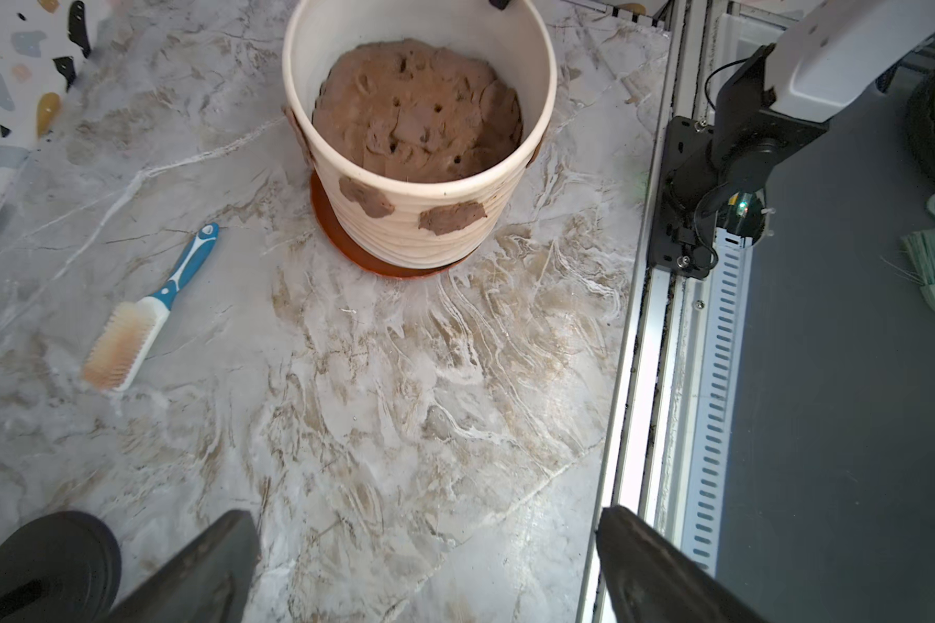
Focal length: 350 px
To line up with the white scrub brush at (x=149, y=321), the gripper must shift left.
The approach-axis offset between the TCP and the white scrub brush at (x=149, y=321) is 26.0 centimeters.
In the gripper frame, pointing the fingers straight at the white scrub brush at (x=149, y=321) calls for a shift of 28.3 centimeters left and 6.9 centimeters down.
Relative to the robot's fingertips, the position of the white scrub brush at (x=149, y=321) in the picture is higher.
